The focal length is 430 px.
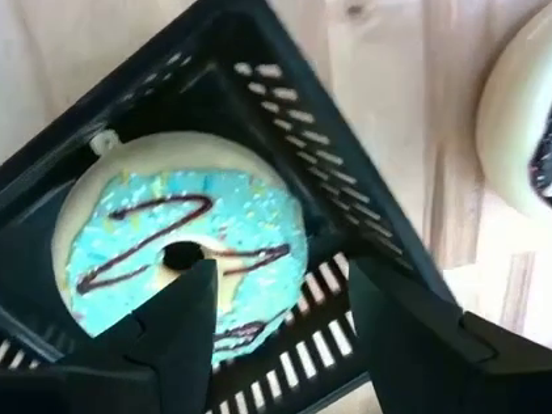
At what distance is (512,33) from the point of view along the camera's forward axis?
0.483 feet

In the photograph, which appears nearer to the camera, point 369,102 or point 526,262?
point 369,102

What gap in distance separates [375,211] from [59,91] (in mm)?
102

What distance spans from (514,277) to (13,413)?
205mm

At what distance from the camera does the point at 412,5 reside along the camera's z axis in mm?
138

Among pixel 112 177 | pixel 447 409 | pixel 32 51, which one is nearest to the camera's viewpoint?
pixel 447 409

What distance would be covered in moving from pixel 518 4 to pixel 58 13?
0.476 feet

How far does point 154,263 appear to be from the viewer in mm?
104

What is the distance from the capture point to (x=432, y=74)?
0.487 ft

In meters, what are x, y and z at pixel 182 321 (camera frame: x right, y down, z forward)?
(-0.016, 0.019, 0.071)

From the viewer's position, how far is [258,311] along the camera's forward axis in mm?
119

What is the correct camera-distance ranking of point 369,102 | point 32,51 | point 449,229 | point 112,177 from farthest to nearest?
point 449,229, point 369,102, point 32,51, point 112,177

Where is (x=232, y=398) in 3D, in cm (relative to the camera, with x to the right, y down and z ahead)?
(-1.5, 6.6, 14.6)

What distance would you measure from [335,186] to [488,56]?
0.07 m

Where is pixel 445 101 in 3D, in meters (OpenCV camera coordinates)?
(0.059, -0.037, 0.153)

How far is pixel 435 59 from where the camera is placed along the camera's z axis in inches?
5.77

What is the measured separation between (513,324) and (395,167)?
108mm

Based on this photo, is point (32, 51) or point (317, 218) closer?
point (32, 51)

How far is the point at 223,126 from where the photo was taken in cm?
14.0

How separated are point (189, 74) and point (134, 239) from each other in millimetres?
57

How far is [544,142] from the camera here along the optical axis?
13.3cm

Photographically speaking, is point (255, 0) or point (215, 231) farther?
point (215, 231)

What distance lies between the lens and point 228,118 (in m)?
0.14
